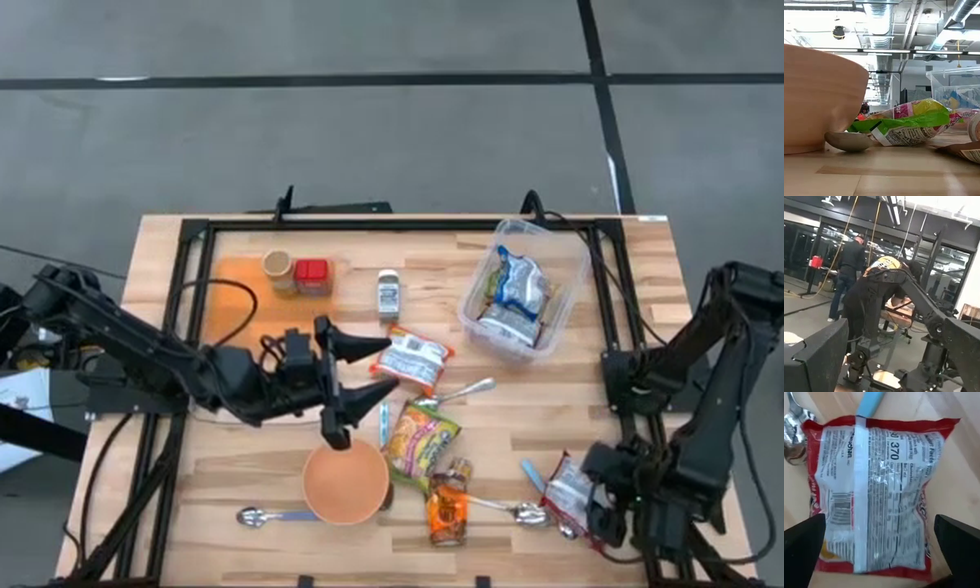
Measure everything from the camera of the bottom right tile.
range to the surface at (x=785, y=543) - 6.4 centimeters
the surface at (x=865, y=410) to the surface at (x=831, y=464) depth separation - 3.8 centimeters
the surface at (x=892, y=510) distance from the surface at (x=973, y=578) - 6.4 centimeters
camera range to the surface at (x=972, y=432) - 16.7 centimeters
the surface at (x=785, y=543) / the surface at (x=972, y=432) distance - 17.2 centimeters
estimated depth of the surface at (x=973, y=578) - 7.8 centimeters
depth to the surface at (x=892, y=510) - 12.9 centimeters
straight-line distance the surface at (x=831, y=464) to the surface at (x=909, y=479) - 5.8 centimeters
